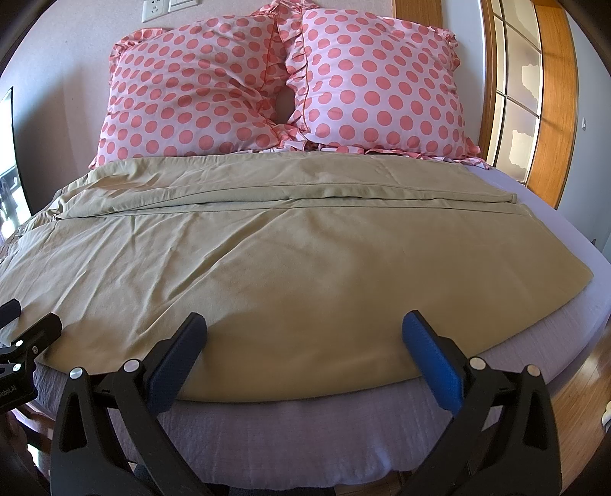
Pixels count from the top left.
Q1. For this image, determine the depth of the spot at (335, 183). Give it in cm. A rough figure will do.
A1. Close to 24 cm.

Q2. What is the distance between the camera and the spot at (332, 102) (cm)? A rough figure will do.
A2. Approximately 37 cm.

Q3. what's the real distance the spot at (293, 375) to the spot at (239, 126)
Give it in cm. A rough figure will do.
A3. They're about 42 cm apart.

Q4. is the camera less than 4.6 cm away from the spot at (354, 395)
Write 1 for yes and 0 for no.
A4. 0

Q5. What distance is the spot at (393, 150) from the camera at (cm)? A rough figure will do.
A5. 40 cm from the camera.

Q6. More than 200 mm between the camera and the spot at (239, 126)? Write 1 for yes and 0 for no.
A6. 1

